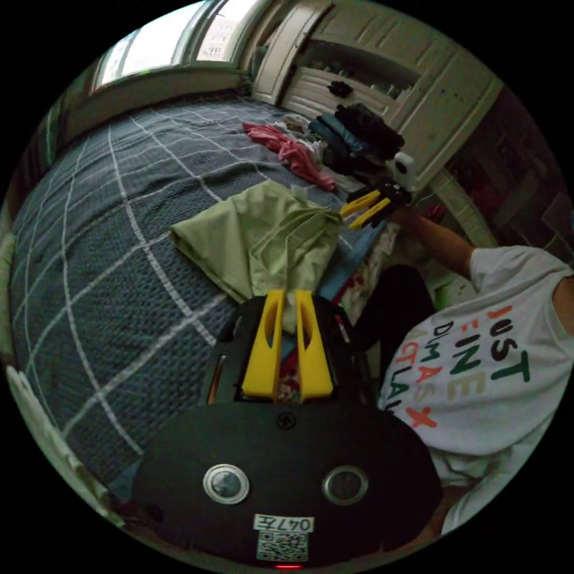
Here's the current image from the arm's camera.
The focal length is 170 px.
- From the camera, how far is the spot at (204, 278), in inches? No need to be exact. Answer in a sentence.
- The estimated depth of the spot at (204, 278) from the camera is 10 inches.
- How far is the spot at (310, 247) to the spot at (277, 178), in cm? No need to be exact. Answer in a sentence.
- The spot at (310, 247) and the spot at (277, 178) are 34 centimeters apart.
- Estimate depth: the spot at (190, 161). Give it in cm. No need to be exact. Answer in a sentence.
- The estimated depth of the spot at (190, 161) from the camera is 38 centimeters.
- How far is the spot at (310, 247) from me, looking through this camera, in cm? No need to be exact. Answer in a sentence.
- The distance from the camera to the spot at (310, 247) is 34 centimeters.
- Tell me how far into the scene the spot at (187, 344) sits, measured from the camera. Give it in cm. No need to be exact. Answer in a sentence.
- The depth of the spot at (187, 344) is 20 centimeters.
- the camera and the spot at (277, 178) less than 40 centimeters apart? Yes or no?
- no
